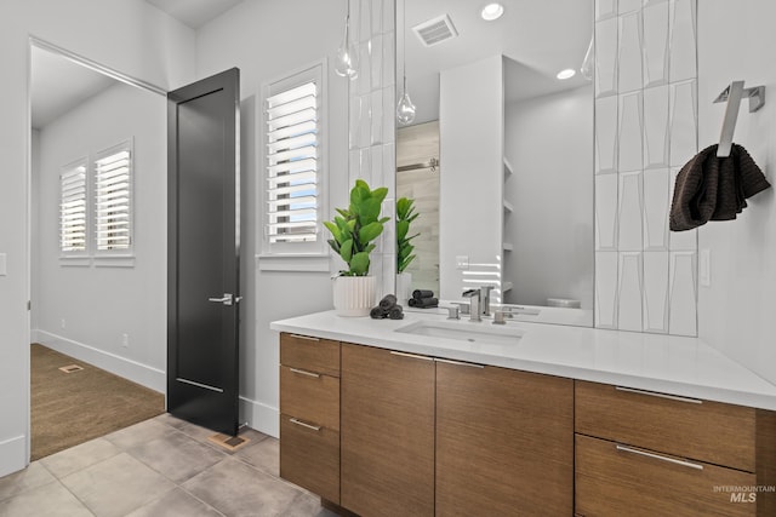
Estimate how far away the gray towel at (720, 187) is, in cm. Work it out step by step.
Edge pixels: (673, 188), (770, 187)
Real size ≈ 26.7 cm
Size in pixels = √((770 − 673)² + (188 − 187)²) = 97 px
Focal length ≈ 360 px
Depth = focal length × real size ÷ size in pixels = 360 × 26.7 ÷ 97 = 99.1 cm
